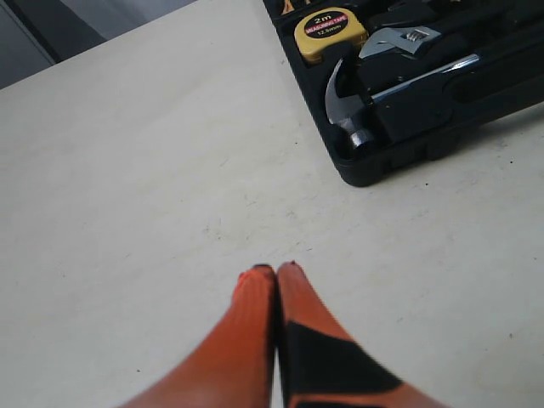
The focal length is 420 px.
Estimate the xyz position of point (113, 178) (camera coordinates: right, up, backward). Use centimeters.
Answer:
(-14.8, 0.6, -39.7)

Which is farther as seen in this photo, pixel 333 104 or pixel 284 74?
pixel 284 74

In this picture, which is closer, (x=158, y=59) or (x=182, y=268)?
(x=182, y=268)

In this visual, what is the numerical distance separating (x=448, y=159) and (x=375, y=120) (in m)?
0.057

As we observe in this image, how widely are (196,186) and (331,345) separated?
28.9 cm

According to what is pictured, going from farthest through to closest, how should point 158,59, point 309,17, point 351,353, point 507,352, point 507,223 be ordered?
point 158,59 > point 309,17 > point 507,223 > point 507,352 > point 351,353

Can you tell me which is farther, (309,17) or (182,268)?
(309,17)

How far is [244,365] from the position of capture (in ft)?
0.227

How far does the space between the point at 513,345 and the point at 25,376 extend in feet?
0.988

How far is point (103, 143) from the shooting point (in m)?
0.442

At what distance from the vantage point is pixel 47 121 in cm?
51.2

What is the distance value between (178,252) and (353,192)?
137mm

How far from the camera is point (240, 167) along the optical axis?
35.1 cm

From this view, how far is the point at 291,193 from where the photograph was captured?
0.315 metres

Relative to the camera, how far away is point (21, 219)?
0.401 meters

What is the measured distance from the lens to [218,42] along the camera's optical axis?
502 millimetres

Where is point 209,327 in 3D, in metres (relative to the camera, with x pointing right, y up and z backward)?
(-0.039, -0.090, -0.266)

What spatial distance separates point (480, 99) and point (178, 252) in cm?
23.4

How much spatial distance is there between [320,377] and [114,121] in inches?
17.62

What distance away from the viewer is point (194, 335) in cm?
26.6

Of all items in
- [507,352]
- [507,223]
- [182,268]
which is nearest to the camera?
[507,352]

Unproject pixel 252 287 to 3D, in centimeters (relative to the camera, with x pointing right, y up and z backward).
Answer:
(-0.4, -2.4, -9.9)

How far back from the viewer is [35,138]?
49.3 centimetres
